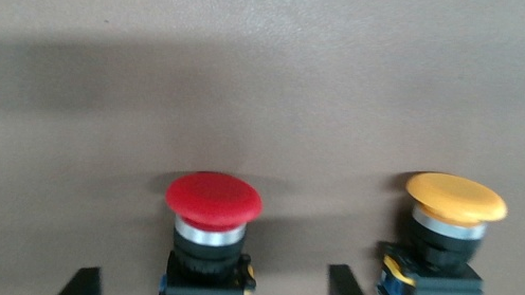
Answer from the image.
How much is the width of the red button at (214, 201)? Reply in plain English.
Width-wise, the red button at (214, 201) comes in at 1.4 inches.

Please determine how far apart the red button at (214, 201) and the yellow-orange-capped button at (454, 199) are. Reply in plain English.
The 3D distance between the red button at (214, 201) and the yellow-orange-capped button at (454, 199) comes to 3.9 inches.

depth from camera for the red button at (214, 201)
Reply in plain English.
The picture puts the red button at (214, 201) at a depth of 6.1 inches.

